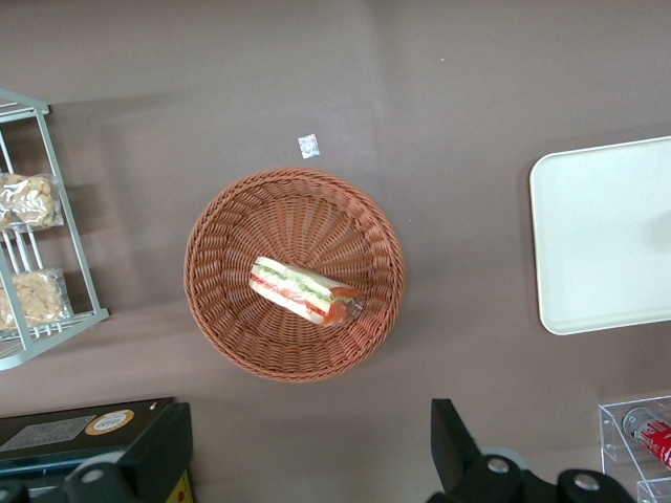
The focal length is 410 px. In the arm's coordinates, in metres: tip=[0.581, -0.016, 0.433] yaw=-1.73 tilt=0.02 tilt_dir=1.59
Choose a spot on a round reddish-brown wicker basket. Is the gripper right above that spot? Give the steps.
Round reddish-brown wicker basket: at (225, 231)
Spot straight below the gripper: (332, 245)
Gap right in the image ≈ -0.149 m
Gap up in the image ≈ 0.023 m
Image right, in the arm's axes = (cos(yaw), sin(yaw)) = (cos(-1.73), sin(-1.73)) = (-0.159, -0.987)
Image up, in the arm's axes = (-sin(yaw), cos(yaw)) = (0.987, -0.159)
Move = gap right · image right + gap up · image up = -0.149 · (-0.159, -0.987) + 0.023 · (0.987, -0.159) = (0.046, 0.143) m
Target = tip + move = (0.581, -0.016) + (0.046, 0.143) = (0.627, 0.127) m
Distance to move = √(0.046² + 0.143²) = 0.150 m
Lined up (within 0.02 m)? 0.150 ≥ 0.02, so no
